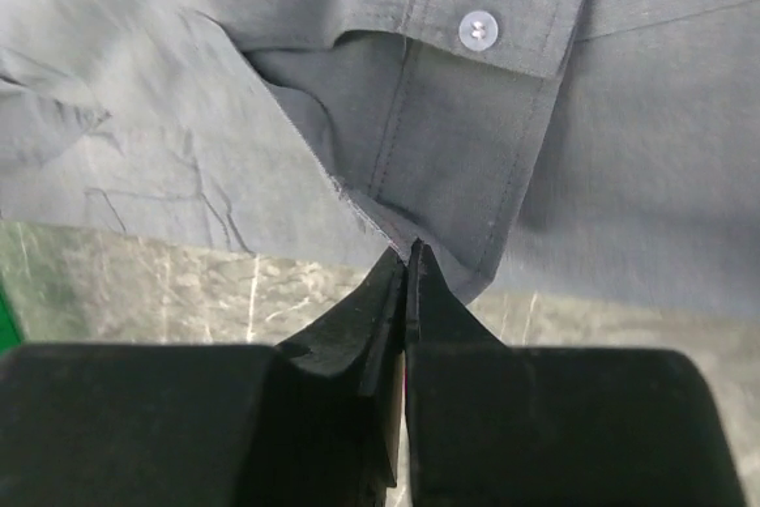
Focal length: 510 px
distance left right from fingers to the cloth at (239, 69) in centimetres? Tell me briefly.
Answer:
7.8 cm left, approximately.
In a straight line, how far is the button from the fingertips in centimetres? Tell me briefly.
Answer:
That's about 7.5 cm.
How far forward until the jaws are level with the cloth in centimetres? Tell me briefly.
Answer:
10.1 cm or so.
